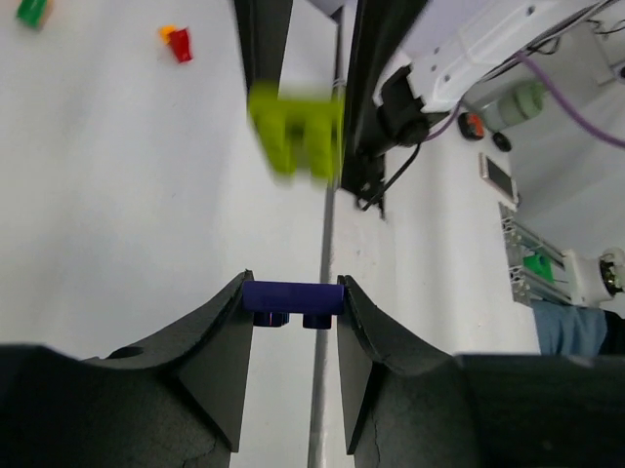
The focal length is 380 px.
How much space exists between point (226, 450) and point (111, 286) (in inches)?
10.64

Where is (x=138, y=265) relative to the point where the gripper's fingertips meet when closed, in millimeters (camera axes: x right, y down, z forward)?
(-149, 9, 192)

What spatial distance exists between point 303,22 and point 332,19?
0.381ft

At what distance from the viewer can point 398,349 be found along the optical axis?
0.08 metres

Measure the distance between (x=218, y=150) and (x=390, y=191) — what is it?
31.0 centimetres

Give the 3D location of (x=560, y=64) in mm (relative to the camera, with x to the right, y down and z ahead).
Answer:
(590, -408, 896)

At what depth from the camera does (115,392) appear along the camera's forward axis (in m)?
0.05

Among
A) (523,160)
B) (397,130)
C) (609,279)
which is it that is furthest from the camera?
(523,160)

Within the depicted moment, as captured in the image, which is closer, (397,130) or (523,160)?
(397,130)

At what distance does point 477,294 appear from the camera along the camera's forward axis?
2.342 ft

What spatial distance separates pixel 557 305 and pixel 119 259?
0.96m

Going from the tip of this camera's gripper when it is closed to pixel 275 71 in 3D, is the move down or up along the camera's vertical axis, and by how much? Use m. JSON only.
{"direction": "up", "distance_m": 0.081}

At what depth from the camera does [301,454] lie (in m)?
0.39

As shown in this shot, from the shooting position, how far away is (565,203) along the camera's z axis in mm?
1407

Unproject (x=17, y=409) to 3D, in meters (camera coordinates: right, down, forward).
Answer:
(-0.026, 0.016, 0.034)

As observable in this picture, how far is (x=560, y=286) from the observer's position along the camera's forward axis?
0.94m

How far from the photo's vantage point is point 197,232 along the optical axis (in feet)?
1.27

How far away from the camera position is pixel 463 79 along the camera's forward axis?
1.394 ft

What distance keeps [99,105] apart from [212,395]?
367 millimetres

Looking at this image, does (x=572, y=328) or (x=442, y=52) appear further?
(x=572, y=328)

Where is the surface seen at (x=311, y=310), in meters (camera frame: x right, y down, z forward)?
(0.000, 0.022, 0.115)

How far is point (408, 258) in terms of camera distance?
24.21 inches

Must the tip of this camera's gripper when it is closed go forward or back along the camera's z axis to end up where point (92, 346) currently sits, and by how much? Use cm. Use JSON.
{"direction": "forward", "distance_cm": 15.2}

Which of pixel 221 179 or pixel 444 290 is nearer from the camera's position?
pixel 221 179

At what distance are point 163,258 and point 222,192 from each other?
0.333 ft

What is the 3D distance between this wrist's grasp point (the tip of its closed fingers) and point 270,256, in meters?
0.29

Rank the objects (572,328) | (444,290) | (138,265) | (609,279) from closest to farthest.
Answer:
(138,265)
(444,290)
(572,328)
(609,279)
